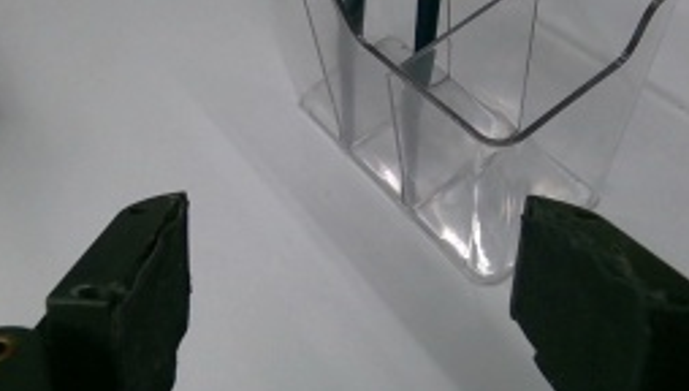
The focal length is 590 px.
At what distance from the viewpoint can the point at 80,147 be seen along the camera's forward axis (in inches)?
11.34

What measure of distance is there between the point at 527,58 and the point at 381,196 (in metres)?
0.077

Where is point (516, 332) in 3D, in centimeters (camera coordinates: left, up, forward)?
(-5.8, -4.7, 20.7)

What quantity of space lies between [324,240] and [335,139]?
0.161 ft

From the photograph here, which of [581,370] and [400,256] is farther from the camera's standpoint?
[400,256]

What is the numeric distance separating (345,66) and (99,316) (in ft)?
0.465

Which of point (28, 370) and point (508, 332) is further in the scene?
point (508, 332)

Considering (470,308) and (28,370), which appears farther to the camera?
(470,308)

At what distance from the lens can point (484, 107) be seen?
0.674 ft

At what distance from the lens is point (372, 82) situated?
0.594ft

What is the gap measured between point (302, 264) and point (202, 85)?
0.118 m

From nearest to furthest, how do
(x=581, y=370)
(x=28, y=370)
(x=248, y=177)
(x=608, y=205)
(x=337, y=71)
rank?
(x=28, y=370) < (x=581, y=370) < (x=337, y=71) < (x=608, y=205) < (x=248, y=177)

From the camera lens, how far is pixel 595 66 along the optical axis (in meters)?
0.186

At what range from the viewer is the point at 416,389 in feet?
0.663

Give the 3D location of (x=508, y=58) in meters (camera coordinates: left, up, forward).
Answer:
(-0.054, 0.045, 0.199)

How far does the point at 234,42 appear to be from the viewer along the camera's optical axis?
0.309 m

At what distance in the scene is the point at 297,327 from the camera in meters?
0.220

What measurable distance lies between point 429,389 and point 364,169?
3.64 inches

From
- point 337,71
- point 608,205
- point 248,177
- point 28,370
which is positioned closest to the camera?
point 28,370

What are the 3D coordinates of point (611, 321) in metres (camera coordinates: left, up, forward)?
(-0.033, -0.016, 0.077)

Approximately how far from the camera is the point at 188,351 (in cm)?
22.2

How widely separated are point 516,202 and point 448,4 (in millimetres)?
89

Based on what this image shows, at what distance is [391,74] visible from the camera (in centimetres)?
16.6
